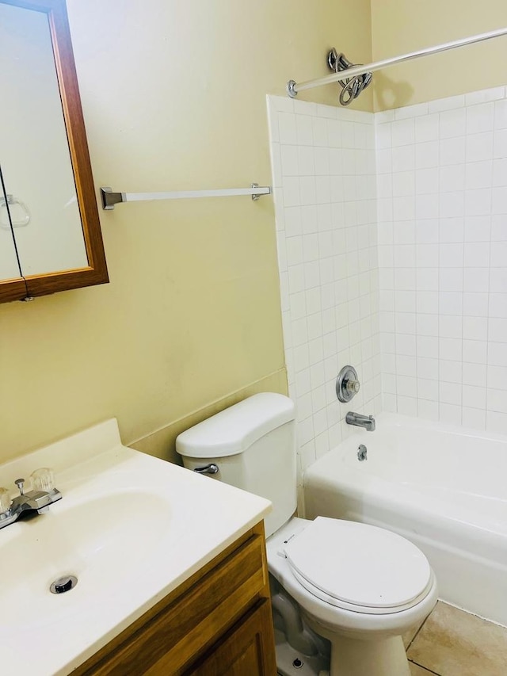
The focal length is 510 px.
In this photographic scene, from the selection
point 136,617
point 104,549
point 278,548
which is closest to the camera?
point 136,617

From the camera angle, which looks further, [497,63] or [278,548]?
[497,63]

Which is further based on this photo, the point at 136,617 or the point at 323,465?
the point at 323,465

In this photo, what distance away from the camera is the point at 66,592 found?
1.01m

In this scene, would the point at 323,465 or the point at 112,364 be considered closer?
the point at 112,364

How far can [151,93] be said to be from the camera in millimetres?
1404

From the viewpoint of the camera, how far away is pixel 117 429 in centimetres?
139

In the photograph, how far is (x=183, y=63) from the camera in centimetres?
148

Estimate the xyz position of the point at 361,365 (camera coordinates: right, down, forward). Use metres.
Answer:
(0.54, 0.14, 2.51)

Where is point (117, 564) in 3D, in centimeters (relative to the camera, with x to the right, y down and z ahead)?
(-29, 49, 109)

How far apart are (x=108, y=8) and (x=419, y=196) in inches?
63.7

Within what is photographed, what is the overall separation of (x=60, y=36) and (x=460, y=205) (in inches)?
71.2

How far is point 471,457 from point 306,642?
3.92 ft

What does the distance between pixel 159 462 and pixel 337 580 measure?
2.00ft

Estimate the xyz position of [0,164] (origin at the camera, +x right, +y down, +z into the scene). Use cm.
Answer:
(-54, -37, 108)

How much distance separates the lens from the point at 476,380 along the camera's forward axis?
2.42 m

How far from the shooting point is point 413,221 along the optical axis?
2.44 m

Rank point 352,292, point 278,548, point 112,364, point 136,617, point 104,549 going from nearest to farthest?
1. point 136,617
2. point 104,549
3. point 112,364
4. point 278,548
5. point 352,292

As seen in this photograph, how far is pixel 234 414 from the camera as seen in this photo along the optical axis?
1602 mm

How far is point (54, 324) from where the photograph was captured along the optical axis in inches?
48.8

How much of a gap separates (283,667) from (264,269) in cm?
135

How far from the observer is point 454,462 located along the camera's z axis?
2439 millimetres

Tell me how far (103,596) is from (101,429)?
535 mm
